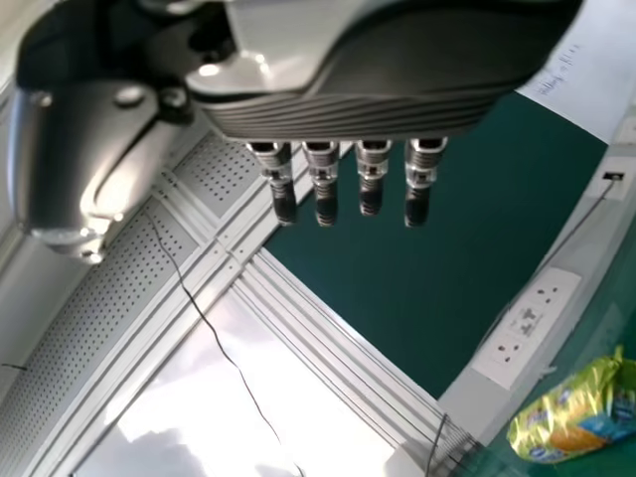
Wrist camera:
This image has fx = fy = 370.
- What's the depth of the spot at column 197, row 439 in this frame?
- About 647 millimeters
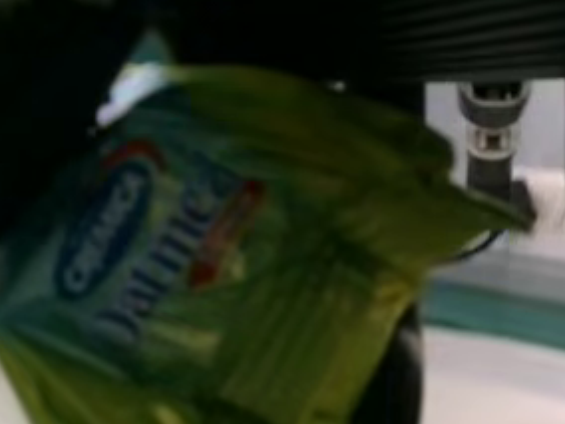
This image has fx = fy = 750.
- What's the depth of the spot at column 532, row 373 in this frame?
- About 249 millimeters
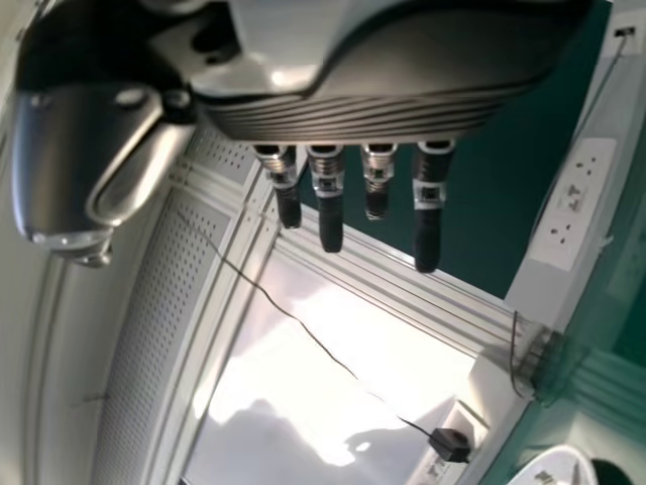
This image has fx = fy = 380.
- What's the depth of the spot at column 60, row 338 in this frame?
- About 719 millimeters
